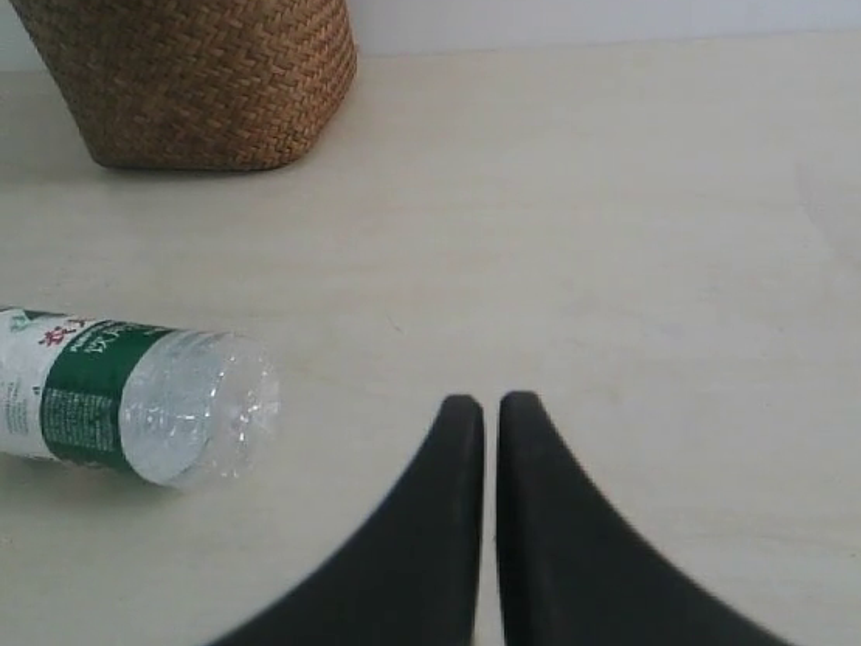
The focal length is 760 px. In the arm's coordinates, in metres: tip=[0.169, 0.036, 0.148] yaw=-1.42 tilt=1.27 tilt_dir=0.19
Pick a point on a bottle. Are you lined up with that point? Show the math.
Bottle: pixel (174, 407)
Spot straight below the gripper: below the picture
Gap right in the picture: about -0.133 m
Gap up in the picture: about 0.120 m
Picture right, in the arm's axes = (cos(yaw), sin(yaw)) = (cos(-1.42), sin(-1.42)) = (0.150, -0.989)
Picture up, in the arm's axes = (-sin(yaw), cos(yaw)) = (0.989, 0.150)
Move = gap right * picture right + gap up * picture up = -0.133 * (0.150, -0.989) + 0.120 * (0.989, 0.150) = (0.099, 0.150) m
Target = tip + move = (0.169, 0.036) + (0.099, 0.150) = (0.268, 0.186) m
Length of the move = sqrt(0.099^2 + 0.150^2) = 0.180 m
Lined up (within 0.02 m)? 0.180 >= 0.02, so no
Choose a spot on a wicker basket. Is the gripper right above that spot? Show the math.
Wicker basket: pixel (188, 22)
Spot straight below the gripper: below the picture
Gap right in the picture: about -0.185 m
Gap up in the picture: about 0.366 m
Picture right, in the arm's axes = (cos(yaw), sin(yaw)) = (cos(-1.42), sin(-1.42)) = (0.150, -0.989)
Picture up, in the arm's axes = (-sin(yaw), cos(yaw)) = (0.989, 0.150)
Move = gap right * picture right + gap up * picture up = -0.185 * (0.150, -0.989) + 0.366 * (0.989, 0.150) = (0.334, 0.238) m
Target = tip + move = (0.169, 0.036) + (0.334, 0.238) = (0.503, 0.274) m
Length of the move = sqrt(0.334^2 + 0.238^2) = 0.410 m
Lined up (within 0.02 m)? 0.410 >= 0.02, so no
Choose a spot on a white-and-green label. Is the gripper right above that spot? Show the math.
White-and-green label: pixel (67, 367)
Spot straight below the gripper: below the picture
Gap right in the picture: about -0.172 m
Gap up in the picture: about 0.128 m
Picture right, in the arm's axes = (cos(yaw), sin(yaw)) = (cos(-1.42), sin(-1.42)) = (0.150, -0.989)
Picture up, in the arm's axes = (-sin(yaw), cos(yaw)) = (0.989, 0.150)
Move = gap right * picture right + gap up * picture up = -0.172 * (0.150, -0.989) + 0.128 * (0.989, 0.150) = (0.101, 0.189) m
Target = tip + move = (0.169, 0.036) + (0.101, 0.189) = (0.270, 0.225) m
Length of the move = sqrt(0.101^2 + 0.189^2) = 0.214 m
Lined up (within 0.02 m)? 0.214 >= 0.02, so no
